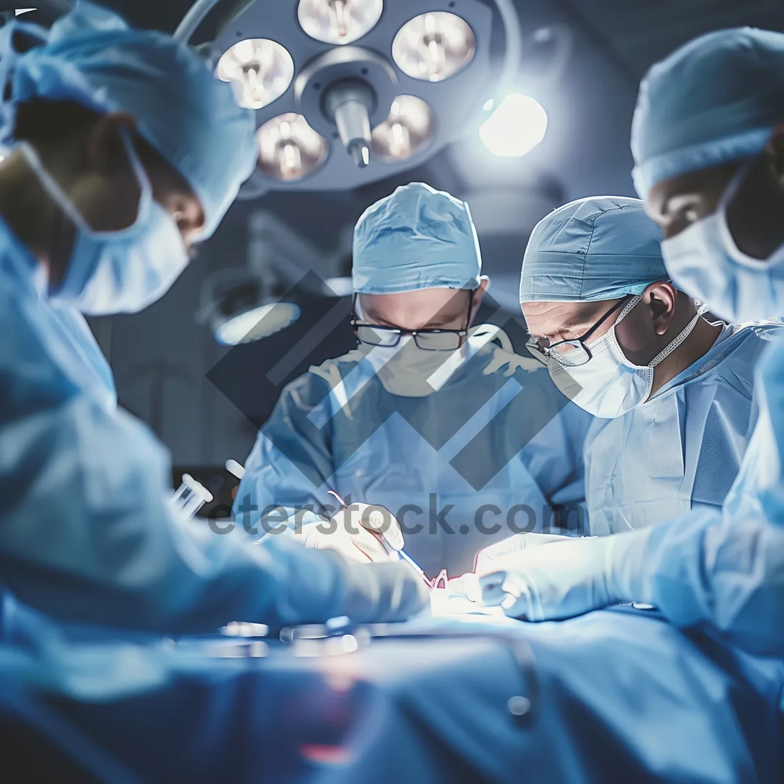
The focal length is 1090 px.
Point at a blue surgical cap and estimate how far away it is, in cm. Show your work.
Position in the image: (592, 252)
Opposite edges: (522, 271), (661, 234)
Apparent span = √((661 - 522)² + (271 - 234)²) = 144 px
Real span ≈ 19.1 cm
Depth = focal length · real span / apparent span = 1090 · 19.1 / 144 = 144.6 cm
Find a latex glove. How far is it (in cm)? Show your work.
Position in the image: (554, 579)
Opposite edges: (482, 590), (612, 568)
Apparent span = √((612 - 482)² + (590 - 568)²) = 132 px
Real span ≈ 14.4 cm
Depth = focal length · real span / apparent span = 1090 · 14.4 / 132 = 118.9 cm
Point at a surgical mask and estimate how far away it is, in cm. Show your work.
Position in the image: (117, 252)
Opposite edges: (25, 142), (149, 304)
Apparent span = √((149 - 25)² + (304 - 142)²) = 204 px
Real span ≈ 19.5 cm
Depth = focal length · real span / apparent span = 1090 · 19.5 / 204 = 104.2 cm
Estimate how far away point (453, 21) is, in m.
1.400
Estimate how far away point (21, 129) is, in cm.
102.7
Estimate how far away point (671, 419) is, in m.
1.404
